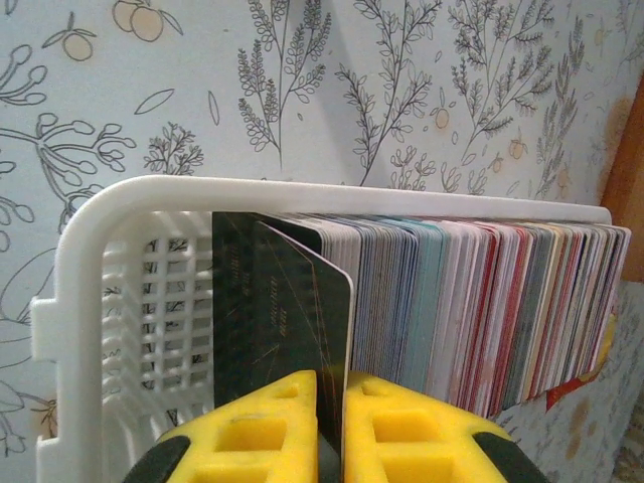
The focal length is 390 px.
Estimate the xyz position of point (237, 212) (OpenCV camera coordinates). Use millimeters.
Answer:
(-25, -8, 114)

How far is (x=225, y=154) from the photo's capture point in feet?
0.450

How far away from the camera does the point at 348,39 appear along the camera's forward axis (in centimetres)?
15.2

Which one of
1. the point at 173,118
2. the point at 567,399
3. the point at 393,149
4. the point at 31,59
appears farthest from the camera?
the point at 567,399

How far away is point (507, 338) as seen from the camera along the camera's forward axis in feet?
0.526

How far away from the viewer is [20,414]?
121 mm

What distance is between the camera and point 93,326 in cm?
9.2

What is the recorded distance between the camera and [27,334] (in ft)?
0.385

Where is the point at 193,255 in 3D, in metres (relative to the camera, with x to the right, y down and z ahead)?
(-0.046, 0.005, 0.139)

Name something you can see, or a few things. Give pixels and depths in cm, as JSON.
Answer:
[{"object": "cards", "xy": [453, 303], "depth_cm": 13.3}]

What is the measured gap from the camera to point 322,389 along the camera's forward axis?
0.086m

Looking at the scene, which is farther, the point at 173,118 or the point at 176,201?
the point at 173,118

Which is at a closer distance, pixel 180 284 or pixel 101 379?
pixel 101 379

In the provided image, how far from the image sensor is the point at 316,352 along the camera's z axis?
0.287 feet

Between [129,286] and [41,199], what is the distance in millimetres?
36

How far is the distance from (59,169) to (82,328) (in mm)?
51

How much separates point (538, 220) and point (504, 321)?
58mm

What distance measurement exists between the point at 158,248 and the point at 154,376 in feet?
0.158
